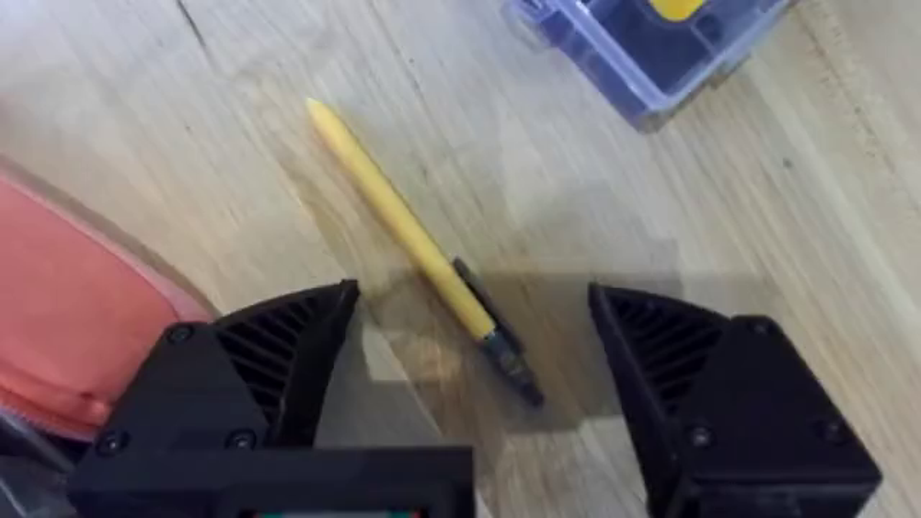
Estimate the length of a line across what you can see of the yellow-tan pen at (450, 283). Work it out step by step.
Actual size ≈ 14.8 cm
Endpoints: (307, 101), (541, 400)
Size in the image = √((541 - 307)² + (400 - 101)²) = 380 px
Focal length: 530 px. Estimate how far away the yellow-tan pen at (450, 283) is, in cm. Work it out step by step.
Distance from the camera = focal length · actual size / size in the image = 530 · 14.8 / 380 = 20.6 cm
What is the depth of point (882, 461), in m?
0.215
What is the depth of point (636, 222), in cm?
21.3
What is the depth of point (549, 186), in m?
0.212
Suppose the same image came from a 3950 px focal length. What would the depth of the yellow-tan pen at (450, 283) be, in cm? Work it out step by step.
Distance from the camera = focal length · actual size / size in the image = 3950 · 14.8 / 380 = 153.8 cm
